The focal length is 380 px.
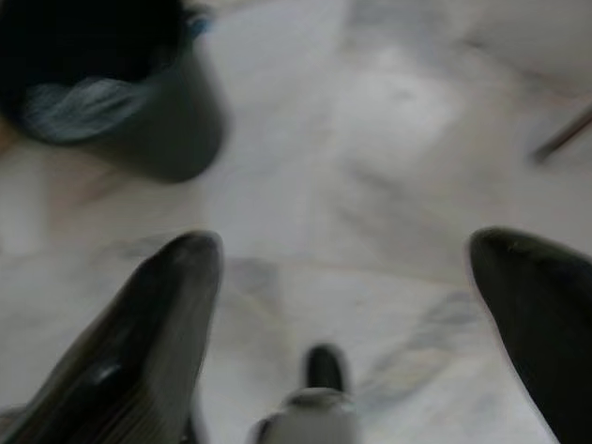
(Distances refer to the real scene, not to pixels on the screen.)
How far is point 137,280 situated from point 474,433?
68.7cm

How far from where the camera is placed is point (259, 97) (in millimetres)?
776

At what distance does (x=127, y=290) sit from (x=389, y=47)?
0.827 meters

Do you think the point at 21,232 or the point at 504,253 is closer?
the point at 504,253

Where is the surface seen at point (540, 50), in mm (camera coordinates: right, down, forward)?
(509, -358, 789)

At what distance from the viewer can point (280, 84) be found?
774mm

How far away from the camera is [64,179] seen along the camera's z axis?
2.663 ft

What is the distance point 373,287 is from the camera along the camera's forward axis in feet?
2.134

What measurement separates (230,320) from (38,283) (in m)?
0.435

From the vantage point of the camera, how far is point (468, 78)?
77.6 centimetres

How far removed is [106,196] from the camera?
79.6 centimetres

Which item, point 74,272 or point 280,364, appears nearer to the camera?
point 280,364

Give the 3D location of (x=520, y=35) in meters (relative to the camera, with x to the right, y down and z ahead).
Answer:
(0.468, -0.390, 0.791)

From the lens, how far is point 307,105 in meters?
0.760

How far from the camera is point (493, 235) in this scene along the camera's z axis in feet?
0.296

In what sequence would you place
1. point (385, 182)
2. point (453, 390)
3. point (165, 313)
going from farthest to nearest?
point (385, 182)
point (453, 390)
point (165, 313)

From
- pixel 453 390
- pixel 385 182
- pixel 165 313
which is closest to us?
pixel 165 313

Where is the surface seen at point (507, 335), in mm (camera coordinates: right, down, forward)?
(49, 26, 88)

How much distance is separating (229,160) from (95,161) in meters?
0.296

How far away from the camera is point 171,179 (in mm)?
746

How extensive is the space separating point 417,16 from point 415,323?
0.616 m

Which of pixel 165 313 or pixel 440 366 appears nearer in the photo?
pixel 165 313

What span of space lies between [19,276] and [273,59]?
0.700 m
